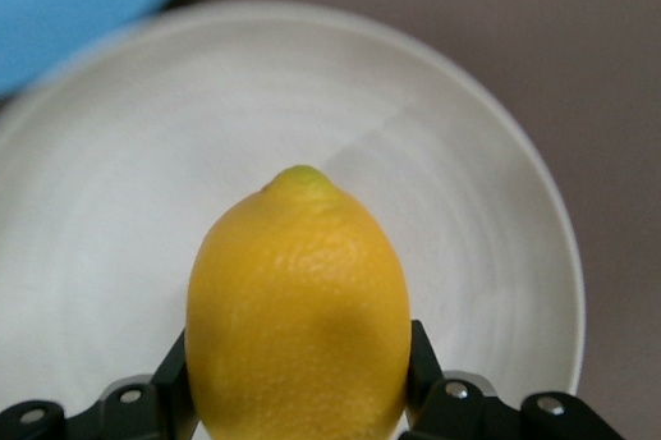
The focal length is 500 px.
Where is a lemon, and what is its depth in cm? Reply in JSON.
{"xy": [298, 312], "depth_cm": 11.3}
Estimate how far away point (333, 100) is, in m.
0.190
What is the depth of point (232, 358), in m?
0.113
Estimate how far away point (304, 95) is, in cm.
18.9
